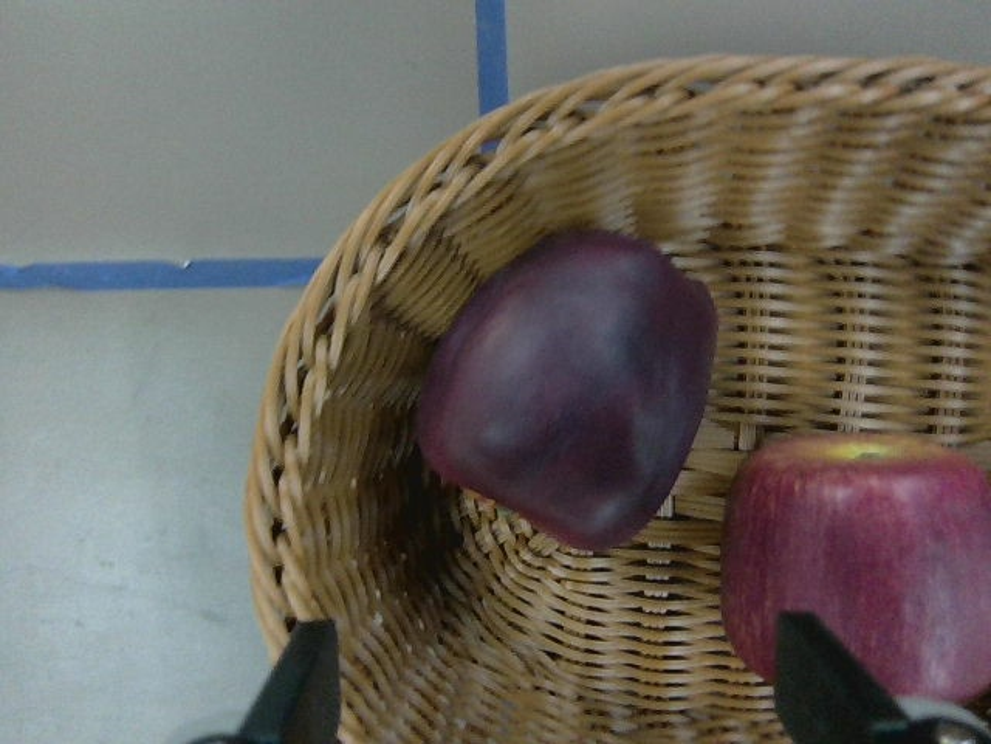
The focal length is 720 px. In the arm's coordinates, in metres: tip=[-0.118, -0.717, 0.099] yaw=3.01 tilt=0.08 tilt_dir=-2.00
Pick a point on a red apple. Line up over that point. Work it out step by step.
Red apple: at (861, 530)
Where the gripper would land: (527, 529)
Error right in the image ≈ 0.085 m
Error up in the image ≈ 0.013 m
Image right, in the arm's axes = (cos(yaw), sin(yaw)) = (cos(3.01), sin(3.01)) = (-0.991, 0.131)
Image up, in the arm's axes = (-sin(yaw), cos(yaw)) = (-0.131, -0.991)
Move = error right × image right + error up × image up = 0.085 × (-0.991, 0.131) + 0.013 × (-0.131, -0.991) = (-0.086, -0.002) m
Goal = tip + move = (-0.118, -0.717) + (-0.086, -0.002) = (-0.204, -0.719) m
Length of the move = √((-0.086)² + (-0.002)²) = 0.086 m
Lined up before moving (within 0.02 m)? 0.086 ≥ 0.02, so no
